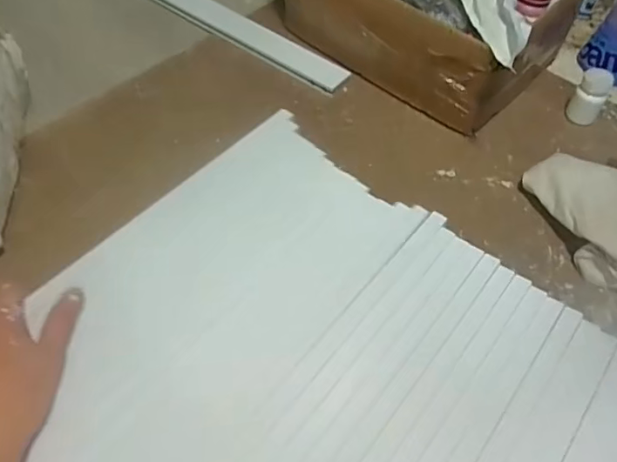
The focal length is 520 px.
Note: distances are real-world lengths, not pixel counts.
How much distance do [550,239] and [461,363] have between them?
19.5 centimetres

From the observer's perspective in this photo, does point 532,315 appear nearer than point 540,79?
Yes

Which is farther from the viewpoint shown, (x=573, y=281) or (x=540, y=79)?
(x=540, y=79)

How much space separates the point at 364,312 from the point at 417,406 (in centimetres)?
8.5

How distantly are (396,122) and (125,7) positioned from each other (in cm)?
41.7

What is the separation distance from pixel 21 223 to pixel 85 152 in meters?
0.099

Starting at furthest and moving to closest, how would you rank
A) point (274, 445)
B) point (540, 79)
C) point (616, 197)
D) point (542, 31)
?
point (540, 79) → point (542, 31) → point (616, 197) → point (274, 445)

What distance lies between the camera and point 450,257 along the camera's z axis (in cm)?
45.8

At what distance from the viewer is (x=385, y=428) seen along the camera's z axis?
384mm

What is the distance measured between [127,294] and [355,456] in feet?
0.718

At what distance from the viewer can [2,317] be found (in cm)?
39.5

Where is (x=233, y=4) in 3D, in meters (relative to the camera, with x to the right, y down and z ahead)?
(-0.108, -0.334, 0.760)

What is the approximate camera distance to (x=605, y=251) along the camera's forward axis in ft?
1.519

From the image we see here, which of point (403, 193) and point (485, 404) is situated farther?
point (403, 193)

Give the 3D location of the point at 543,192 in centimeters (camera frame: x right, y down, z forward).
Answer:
(24.7, -4.0, 52.3)

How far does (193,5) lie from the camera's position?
0.732 m

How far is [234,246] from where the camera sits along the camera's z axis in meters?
0.479

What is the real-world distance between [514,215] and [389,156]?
153 mm

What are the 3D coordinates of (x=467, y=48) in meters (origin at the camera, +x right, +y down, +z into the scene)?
(0.166, -0.191, 0.515)

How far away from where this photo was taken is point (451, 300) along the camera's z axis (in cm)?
43.6

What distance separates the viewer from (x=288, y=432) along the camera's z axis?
1.251 ft

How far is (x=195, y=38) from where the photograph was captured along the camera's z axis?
27.48 inches

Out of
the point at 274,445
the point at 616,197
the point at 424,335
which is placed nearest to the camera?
the point at 274,445
